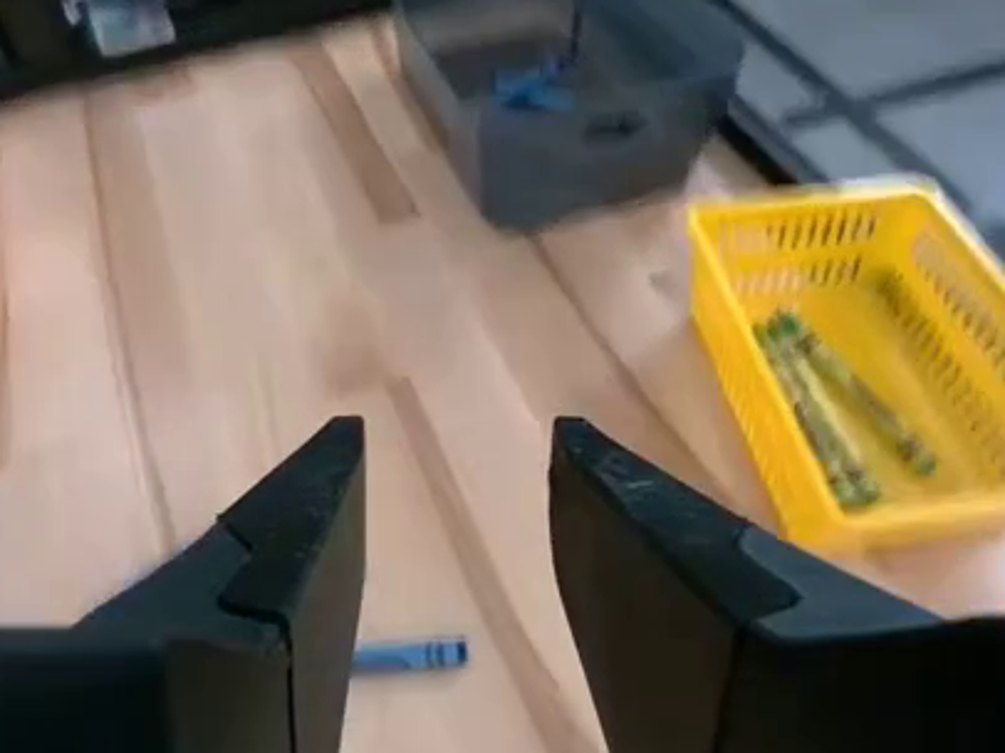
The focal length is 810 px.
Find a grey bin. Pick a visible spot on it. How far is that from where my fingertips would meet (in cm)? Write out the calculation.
Where the fingertips would meet: at (474, 464), depth ≈ 10.9 cm
Grey bin: at (545, 162), depth ≈ 39.1 cm
Ahead = object depth - fingertip depth = 39.1 - 10.9 = 28.2 cm
Right of the fingertips ≈ 6.2 cm
Down from the fingertips ≈ -9.8 cm
Straight-line distance = sqrt(ahead^2 + right^2 + down^2) = sqrt(28.2^2 + 6.2^2 + (-9.8)^2) = 30.5 cm
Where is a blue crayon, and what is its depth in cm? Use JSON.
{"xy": [441, 652], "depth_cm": 28.6}
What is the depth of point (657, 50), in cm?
46.6
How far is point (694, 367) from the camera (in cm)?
36.5
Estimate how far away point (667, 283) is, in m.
0.398
